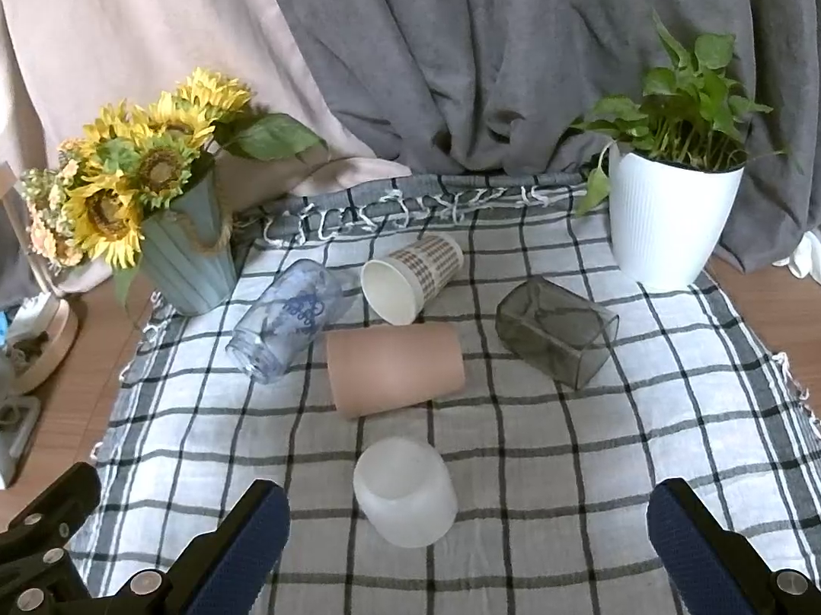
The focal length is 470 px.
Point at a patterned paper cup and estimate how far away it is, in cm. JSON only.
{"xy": [410, 278], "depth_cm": 43.2}
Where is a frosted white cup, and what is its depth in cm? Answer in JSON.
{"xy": [405, 490], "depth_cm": 28.5}
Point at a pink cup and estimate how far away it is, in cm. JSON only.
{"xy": [394, 367], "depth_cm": 36.5}
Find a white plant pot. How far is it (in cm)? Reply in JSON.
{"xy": [670, 218], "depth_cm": 40.6}
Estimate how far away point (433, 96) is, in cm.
50.6
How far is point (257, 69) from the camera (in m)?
0.442
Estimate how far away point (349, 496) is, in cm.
35.1
